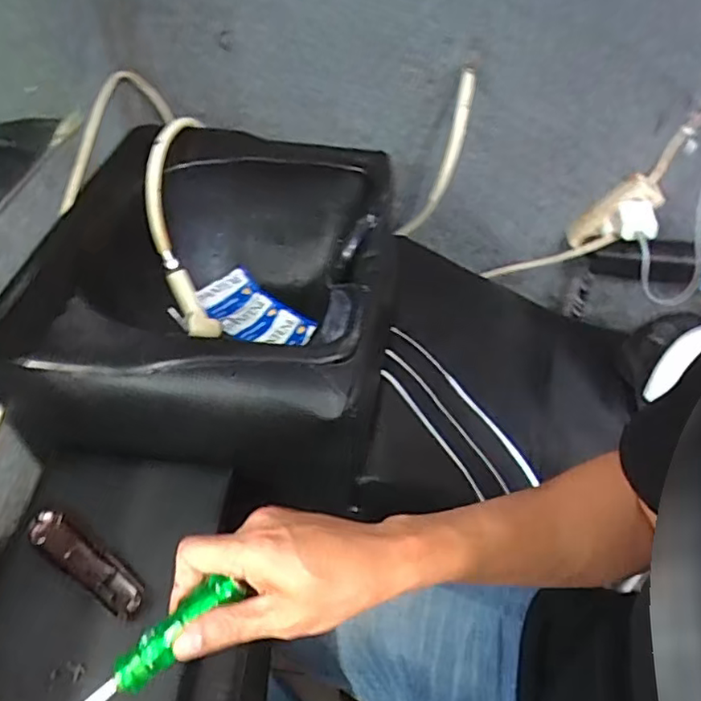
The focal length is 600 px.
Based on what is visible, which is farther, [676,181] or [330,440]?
[676,181]

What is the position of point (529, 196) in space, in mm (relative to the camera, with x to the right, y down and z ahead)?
(315, -271, 1064)

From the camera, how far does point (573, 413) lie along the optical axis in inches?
34.61

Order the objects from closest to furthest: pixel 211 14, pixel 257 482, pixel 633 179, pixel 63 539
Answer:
pixel 63 539, pixel 257 482, pixel 211 14, pixel 633 179

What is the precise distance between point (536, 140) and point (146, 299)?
65.1 centimetres

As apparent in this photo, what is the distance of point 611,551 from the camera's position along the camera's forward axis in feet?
1.444

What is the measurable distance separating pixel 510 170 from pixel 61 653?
0.933 m

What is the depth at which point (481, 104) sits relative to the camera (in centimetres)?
93.7

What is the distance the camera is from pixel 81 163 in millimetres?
787

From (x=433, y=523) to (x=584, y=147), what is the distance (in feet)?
2.513

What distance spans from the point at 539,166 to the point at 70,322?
0.773m

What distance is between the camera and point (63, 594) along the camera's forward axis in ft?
1.921

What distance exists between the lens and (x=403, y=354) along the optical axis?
2.763 ft

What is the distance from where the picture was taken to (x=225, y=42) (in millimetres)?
904

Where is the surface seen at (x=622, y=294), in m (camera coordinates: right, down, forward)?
(0.519, -0.107, 1.151)

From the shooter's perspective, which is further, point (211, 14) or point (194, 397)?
point (211, 14)

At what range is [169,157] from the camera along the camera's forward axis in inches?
35.28

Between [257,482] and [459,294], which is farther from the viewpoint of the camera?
[459,294]

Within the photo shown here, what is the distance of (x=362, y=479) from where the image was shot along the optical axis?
703 mm

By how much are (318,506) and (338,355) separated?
213 millimetres

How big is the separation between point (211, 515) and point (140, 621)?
11.1 cm

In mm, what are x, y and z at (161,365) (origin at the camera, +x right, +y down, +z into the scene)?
(-189, 15, 603)

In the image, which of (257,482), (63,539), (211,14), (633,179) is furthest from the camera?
(633,179)
